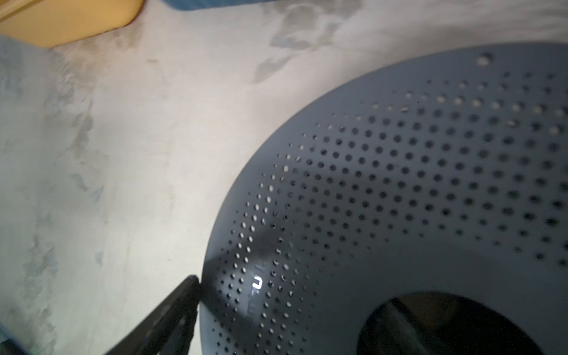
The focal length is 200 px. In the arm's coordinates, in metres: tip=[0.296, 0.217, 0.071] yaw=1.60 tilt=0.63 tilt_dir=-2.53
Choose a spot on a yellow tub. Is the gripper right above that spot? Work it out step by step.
Yellow tub: pixel (48, 16)
Spot straight below the gripper: (278, 289)
Offset right in the picture ≈ -0.241 m
Offset up in the picture ≈ 0.201 m
Picture right, in the arm's axes = (cos(yaw), sin(yaw)) = (cos(1.60), sin(1.60)) = (-0.029, 1.000)
Picture up, in the arm's axes = (-sin(yaw), cos(yaw)) = (-1.000, -0.029)
Move = offset right * picture right + offset up * picture up = -0.241 * (-0.029, 1.000) + 0.201 * (-1.000, -0.029) = (-0.194, -0.247) m
Goal = tip + move = (0.296, 0.217) + (-0.194, -0.247) = (0.102, -0.030) m
Length of the move = sqrt((-0.194)^2 + (-0.247)^2) = 0.314 m
Lined up (within 0.02 m)? 0.314 >= 0.02, so no
